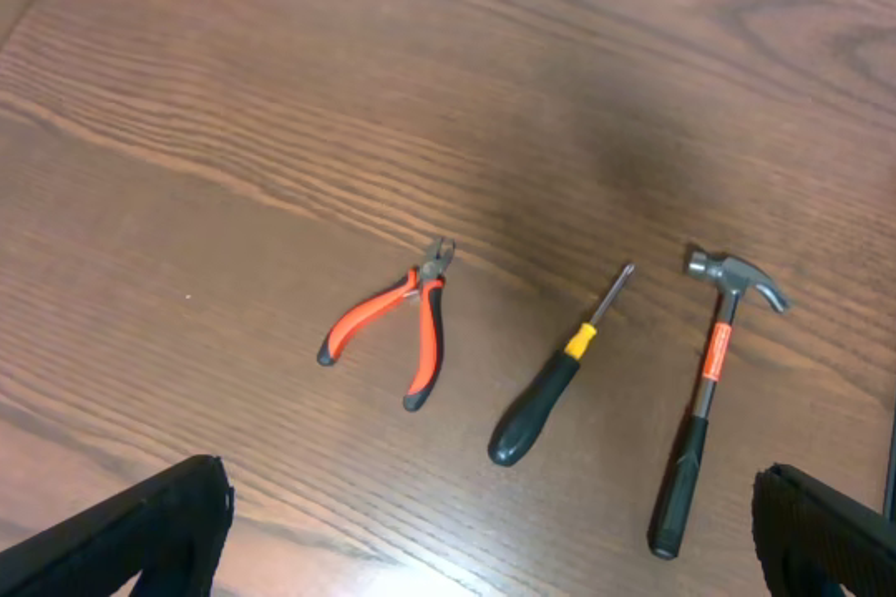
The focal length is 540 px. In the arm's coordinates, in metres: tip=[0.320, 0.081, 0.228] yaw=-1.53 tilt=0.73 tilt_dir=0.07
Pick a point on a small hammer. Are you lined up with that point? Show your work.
Small hammer: at (730, 272)
Spot straight below the gripper: (498, 461)
Gap right in the image ~ 0.146 m
Gap up in the image ~ 0.116 m
Image right, in the arm's axes = (cos(yaw), sin(yaw)) = (cos(-1.53), sin(-1.53)) = (0.041, -0.999)
Image up, in the arm's axes = (-sin(yaw), cos(yaw)) = (0.999, 0.041)
Move = gap right * image right + gap up * image up = 0.146 * (0.041, -0.999) + 0.116 * (0.999, 0.041) = (0.122, -0.141) m
Target = tip + move = (0.320, 0.081) + (0.122, -0.141) = (0.442, -0.060) m
Distance to move = sqrt(0.122**2 + (-0.141)**2) = 0.186 m
Lined up (within 0.02 m)? 0.186 >= 0.02, so no
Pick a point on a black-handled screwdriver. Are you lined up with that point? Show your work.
Black-handled screwdriver: at (516, 431)
Spot straight below the gripper: (498, 461)
Gap right in the image ~ 0.011 m
Gap up in the image ~ 0.018 m
Image right, in the arm's axes = (cos(yaw), sin(yaw)) = (cos(-1.53), sin(-1.53)) = (0.041, -0.999)
Image up, in the arm's axes = (-sin(yaw), cos(yaw)) = (0.999, 0.041)
Move = gap right * image right + gap up * image up = 0.011 * (0.041, -0.999) + 0.018 * (0.999, 0.041) = (0.018, -0.010) m
Target = tip + move = (0.320, 0.081) + (0.018, -0.010) = (0.338, 0.071) m
Distance to move = sqrt(0.018**2 + (-0.010)**2) = 0.021 m
Lined up (within 0.02 m)? 0.021 >= 0.02, so no
